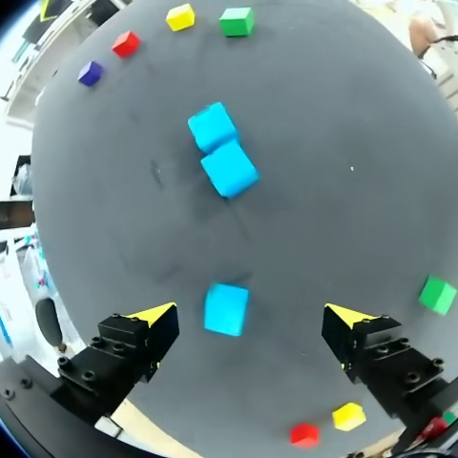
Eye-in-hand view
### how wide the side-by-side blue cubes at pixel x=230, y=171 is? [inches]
About 1.2 in, judging by the image.

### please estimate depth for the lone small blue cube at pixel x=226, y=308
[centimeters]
Depth: 14.9 cm.

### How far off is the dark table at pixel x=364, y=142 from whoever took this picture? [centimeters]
The dark table at pixel x=364, y=142 sits about 14.8 cm away.

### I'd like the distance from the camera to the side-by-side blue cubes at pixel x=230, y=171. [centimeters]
The depth is 13.8 cm.

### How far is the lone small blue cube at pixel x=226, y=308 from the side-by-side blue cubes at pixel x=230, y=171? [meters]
My estimate is 0.104 m.

